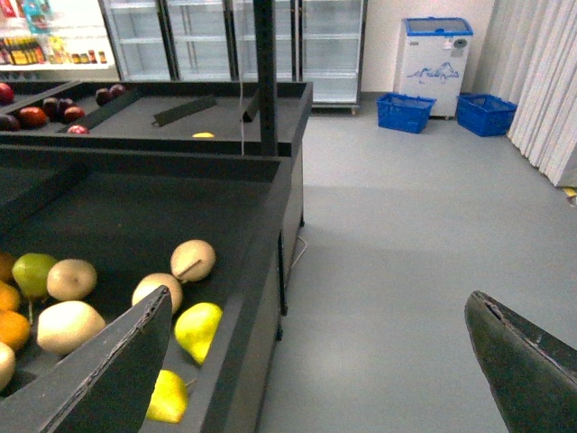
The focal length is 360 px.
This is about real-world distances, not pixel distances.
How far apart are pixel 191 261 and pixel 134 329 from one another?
1.935 feet

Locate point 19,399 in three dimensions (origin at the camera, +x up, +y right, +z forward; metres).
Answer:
(-0.031, -0.047, 0.062)

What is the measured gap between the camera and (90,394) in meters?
0.07

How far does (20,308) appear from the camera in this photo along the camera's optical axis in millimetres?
649

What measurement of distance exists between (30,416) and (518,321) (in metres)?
0.10

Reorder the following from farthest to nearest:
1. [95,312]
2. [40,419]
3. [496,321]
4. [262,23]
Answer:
[262,23], [95,312], [496,321], [40,419]

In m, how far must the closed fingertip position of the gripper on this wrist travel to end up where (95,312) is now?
0.58

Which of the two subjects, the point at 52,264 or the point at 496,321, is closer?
the point at 496,321

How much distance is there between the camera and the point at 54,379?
0.07 m

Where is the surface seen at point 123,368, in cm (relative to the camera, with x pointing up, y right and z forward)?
(-3.1, -3.5, 7.6)

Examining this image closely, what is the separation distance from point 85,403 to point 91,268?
679 mm

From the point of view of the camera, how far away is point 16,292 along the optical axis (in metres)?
0.63

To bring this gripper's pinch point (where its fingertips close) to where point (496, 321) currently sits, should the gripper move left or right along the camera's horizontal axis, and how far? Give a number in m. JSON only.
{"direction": "right", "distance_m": 0.042}

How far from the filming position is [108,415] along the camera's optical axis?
7.2 centimetres

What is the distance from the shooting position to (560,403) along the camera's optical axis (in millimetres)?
69

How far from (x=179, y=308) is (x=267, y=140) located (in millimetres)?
468

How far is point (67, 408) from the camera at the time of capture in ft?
0.20

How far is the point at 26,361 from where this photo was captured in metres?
0.54

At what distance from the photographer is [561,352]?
0.07 metres

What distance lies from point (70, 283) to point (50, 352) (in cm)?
11.8

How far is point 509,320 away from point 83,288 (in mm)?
688

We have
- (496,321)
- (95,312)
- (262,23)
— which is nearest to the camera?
(496,321)

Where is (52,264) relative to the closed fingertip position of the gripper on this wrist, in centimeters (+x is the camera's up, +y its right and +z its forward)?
(-5.8, -44.1, 55.2)

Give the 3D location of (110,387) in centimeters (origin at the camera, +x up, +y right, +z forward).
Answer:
(-3.3, -3.6, 7.1)

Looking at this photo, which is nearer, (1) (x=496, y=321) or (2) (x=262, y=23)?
(1) (x=496, y=321)

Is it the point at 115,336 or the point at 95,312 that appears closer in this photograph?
the point at 115,336

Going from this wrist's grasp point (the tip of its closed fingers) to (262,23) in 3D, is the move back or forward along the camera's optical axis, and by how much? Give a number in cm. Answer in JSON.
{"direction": "forward", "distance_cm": 69.5}
